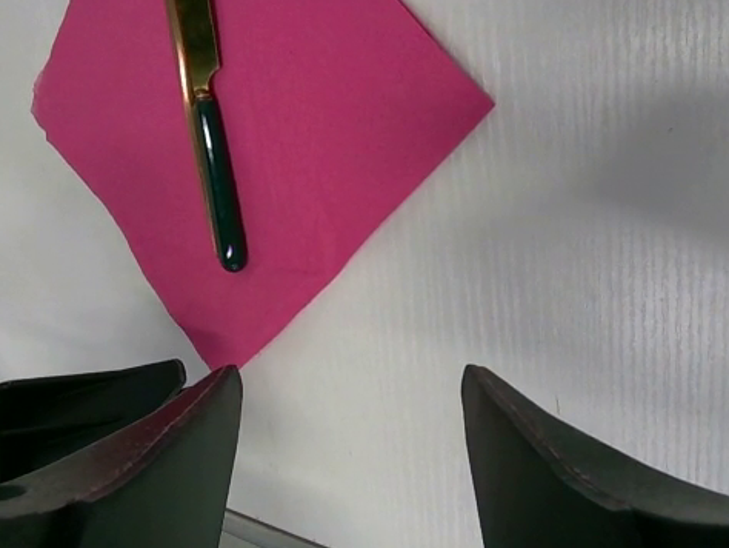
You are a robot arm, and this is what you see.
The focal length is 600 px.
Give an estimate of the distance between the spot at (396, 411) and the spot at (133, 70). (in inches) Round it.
The distance is about 9 inches.
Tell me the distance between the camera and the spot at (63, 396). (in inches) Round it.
Its depth is about 10 inches.
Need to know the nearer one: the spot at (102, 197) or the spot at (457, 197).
The closer one is the spot at (457, 197).
